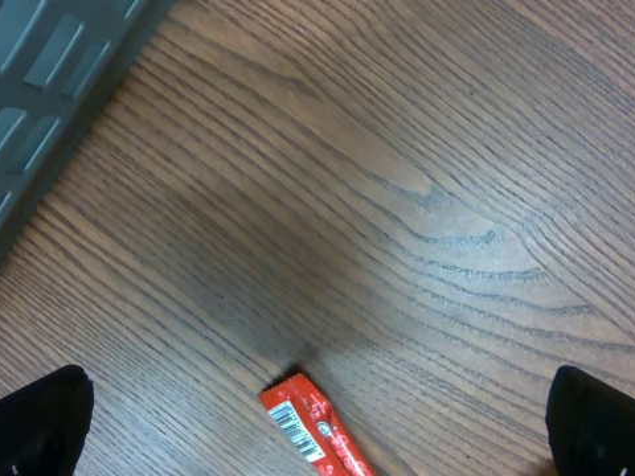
Operator: Please report the distance between the lens and the surface at x=558, y=36.
Options: 9.9 cm | 21.0 cm
Robot: 21.0 cm
Operator: Depth to the surface at x=421, y=89, please.
Options: 11.7 cm | 21.4 cm
Robot: 21.4 cm
Operator: Find the distance between the surface at x=615, y=56 and the camera.
Options: 21.0 cm | 5.7 cm | 11.0 cm
Robot: 21.0 cm
Operator: Depth reading at the surface at x=423, y=433?
Options: 11.3 cm | 45.9 cm | 5.6 cm | 22.8 cm
Robot: 22.8 cm
Operator: What's the camera's distance to the surface at x=478, y=70?
Options: 125.6 cm | 38.4 cm | 21.2 cm | 69.4 cm
Robot: 21.2 cm
Operator: Who is nearer to the camera, the surface at x=48, y=451 or the surface at x=299, y=321?
Options: the surface at x=48, y=451 | the surface at x=299, y=321
Robot: the surface at x=48, y=451
